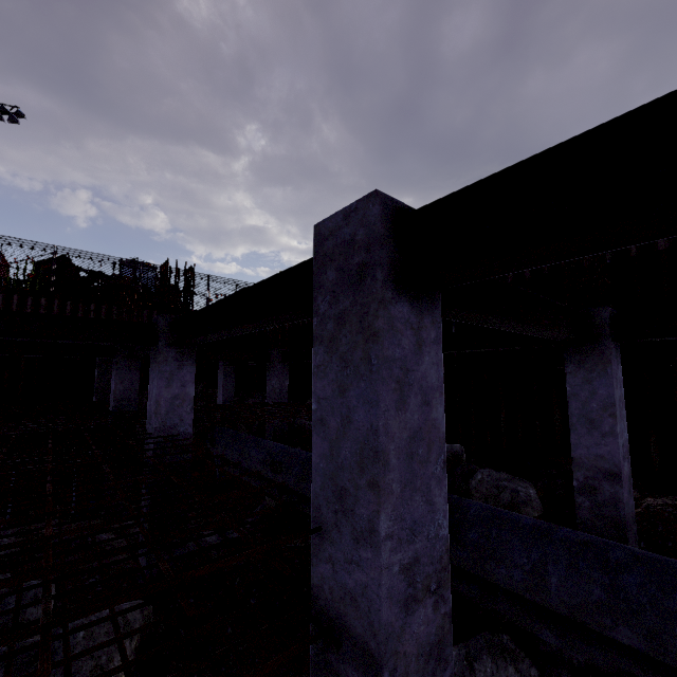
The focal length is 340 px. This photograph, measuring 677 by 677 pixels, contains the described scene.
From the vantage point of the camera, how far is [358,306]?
197 centimetres

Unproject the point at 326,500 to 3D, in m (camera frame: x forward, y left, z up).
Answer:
(2.06, 0.07, -0.99)

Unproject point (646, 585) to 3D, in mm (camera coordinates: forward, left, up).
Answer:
(2447, -2229, -1786)

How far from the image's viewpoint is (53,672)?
3.29 meters

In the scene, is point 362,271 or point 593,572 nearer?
point 362,271

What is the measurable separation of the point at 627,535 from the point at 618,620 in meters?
3.10

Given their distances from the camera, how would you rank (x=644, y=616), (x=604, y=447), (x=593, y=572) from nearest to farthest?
(x=644, y=616) < (x=593, y=572) < (x=604, y=447)

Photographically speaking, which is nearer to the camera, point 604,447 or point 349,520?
point 349,520

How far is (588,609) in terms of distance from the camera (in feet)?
8.64

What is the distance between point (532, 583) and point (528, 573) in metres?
0.07

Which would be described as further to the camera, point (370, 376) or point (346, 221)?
point (346, 221)

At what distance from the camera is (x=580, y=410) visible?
17.3 ft

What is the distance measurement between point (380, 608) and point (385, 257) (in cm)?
182

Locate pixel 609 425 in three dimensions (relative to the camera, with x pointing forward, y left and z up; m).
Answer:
(4.98, -3.99, -1.28)

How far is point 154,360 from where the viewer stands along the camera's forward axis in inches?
229

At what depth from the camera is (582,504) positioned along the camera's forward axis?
17.0 feet

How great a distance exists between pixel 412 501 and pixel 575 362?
4.86 metres

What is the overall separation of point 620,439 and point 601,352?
4.21ft

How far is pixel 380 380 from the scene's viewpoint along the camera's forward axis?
5.92ft

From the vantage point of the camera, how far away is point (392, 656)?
1.69m

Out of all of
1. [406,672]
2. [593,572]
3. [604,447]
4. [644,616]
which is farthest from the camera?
[604,447]

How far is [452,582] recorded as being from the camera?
13.6 ft

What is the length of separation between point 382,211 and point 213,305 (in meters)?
2.94
